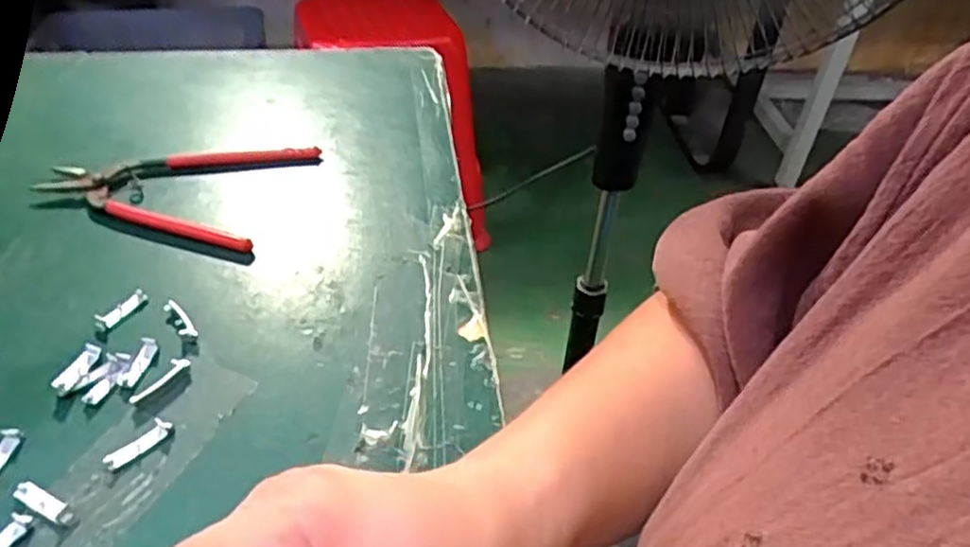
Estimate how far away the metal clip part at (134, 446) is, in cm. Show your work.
Edges: (107, 469), (170, 422)
Actual size across the view ≈ 3.4 cm
Size in pixels = √((170 - 107)² + (469 - 422)²) = 79 px
Focal length ≈ 720 px
Depth = focal length · actual size / size in pixels = 720 · 3.4 / 79 = 31.0 cm
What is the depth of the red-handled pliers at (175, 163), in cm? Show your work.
Edges: (52, 171), (320, 158)
Actual size across the view ≈ 17.0 cm
Size in pixels = √((320 - 52)² + (171 - 158)²) = 268 px
Depth = focal length · actual size / size in pixels = 720 · 17.0 / 268 = 45.7 cm
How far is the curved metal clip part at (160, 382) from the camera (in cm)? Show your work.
Edges: (129, 403), (187, 358)
Actual size across the view ≈ 3.4 cm
Size in pixels = √((187 - 129)² + (403 - 358)²) = 73 px
Depth = focal length · actual size / size in pixels = 720 · 3.4 / 73 = 33.5 cm
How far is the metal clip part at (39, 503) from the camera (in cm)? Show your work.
Edges: (16, 486), (72, 521)
Actual size across the view ≈ 2.6 cm
Size in pixels = √((72 - 16)² + (521 - 486)²) = 66 px
Depth = focal length · actual size / size in pixels = 720 · 2.6 / 66 = 28.4 cm
